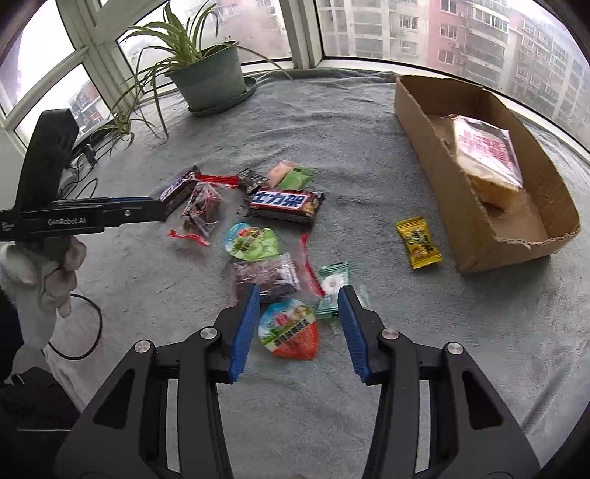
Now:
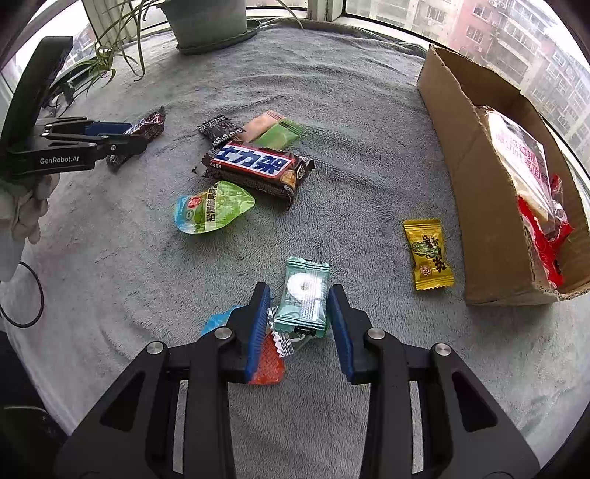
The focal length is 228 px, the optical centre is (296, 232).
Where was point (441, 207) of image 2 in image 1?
[425, 206]
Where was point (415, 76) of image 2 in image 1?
[392, 104]
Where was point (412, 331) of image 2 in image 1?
[418, 300]
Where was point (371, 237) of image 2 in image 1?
[374, 239]
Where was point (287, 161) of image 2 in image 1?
[305, 197]
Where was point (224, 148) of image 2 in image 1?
[257, 194]
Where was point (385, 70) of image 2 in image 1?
[367, 105]
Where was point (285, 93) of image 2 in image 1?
[292, 143]
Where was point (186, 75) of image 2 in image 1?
[205, 136]
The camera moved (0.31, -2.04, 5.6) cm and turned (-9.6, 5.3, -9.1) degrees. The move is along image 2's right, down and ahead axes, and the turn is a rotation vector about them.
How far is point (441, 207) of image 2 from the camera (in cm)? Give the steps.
Same point in image 1: (425, 206)
Lens distortion: too large to triangulate
Depth: about 14.5 cm
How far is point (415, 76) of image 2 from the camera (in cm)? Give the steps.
Same point in image 1: (392, 104)
Lens distortion: too large to triangulate
Depth: about 21.6 cm
